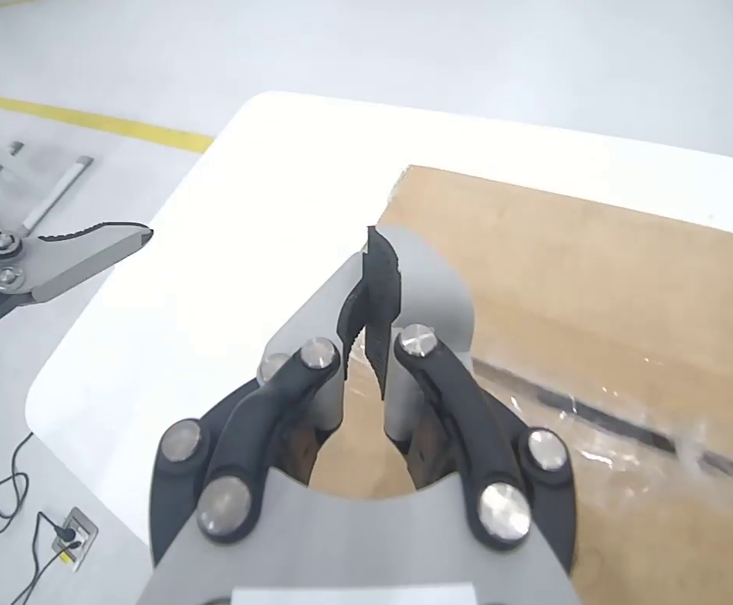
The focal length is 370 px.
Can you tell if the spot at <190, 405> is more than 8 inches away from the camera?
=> yep
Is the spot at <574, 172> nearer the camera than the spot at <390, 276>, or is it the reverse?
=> the spot at <390, 276>
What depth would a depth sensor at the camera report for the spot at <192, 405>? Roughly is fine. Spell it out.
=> sixteen inches
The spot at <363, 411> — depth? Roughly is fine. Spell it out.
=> eight inches
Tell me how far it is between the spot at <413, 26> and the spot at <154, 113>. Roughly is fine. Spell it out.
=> fifty-two inches
